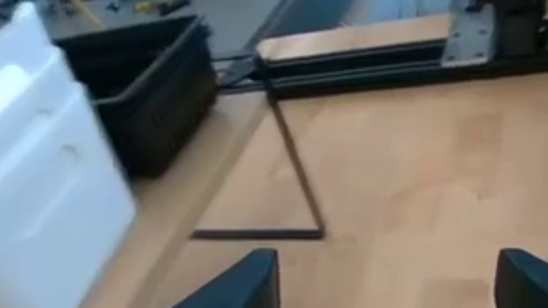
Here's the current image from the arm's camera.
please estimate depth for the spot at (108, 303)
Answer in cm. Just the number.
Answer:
30.7
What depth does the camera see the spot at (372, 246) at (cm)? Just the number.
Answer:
48.8
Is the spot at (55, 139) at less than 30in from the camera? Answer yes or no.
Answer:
yes
